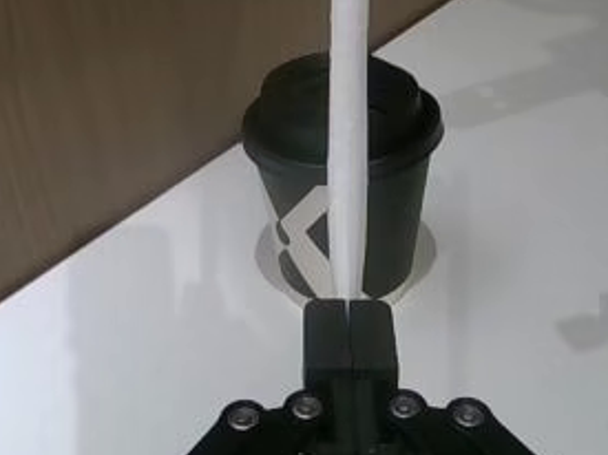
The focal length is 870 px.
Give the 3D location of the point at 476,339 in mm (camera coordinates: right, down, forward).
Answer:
(80, 51, 411)

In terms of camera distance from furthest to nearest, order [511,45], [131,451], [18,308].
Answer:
1. [511,45]
2. [18,308]
3. [131,451]

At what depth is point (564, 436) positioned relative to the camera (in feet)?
1.19

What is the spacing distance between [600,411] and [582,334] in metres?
0.05

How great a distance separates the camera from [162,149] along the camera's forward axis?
1.708 feet

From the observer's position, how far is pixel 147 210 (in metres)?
0.51

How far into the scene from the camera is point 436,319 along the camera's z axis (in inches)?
16.70

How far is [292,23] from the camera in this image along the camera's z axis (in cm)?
58.0

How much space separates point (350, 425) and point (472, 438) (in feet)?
0.07

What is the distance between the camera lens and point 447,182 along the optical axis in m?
0.52

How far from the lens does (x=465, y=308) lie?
430 mm

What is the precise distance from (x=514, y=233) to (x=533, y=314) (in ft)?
0.21

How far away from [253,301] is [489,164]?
0.597 ft

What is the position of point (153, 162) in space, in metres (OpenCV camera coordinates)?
(-0.089, -0.039, 0.517)

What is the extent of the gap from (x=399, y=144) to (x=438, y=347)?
0.10 meters

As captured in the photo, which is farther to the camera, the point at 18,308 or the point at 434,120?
the point at 18,308

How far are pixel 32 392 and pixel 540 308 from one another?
24.1 cm

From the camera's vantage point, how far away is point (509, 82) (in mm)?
619

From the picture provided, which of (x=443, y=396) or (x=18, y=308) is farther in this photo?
(x=18, y=308)

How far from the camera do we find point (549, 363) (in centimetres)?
39.7

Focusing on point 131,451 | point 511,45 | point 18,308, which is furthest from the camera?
point 511,45

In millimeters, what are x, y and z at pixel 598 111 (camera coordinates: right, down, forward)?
(197, -78, 575)
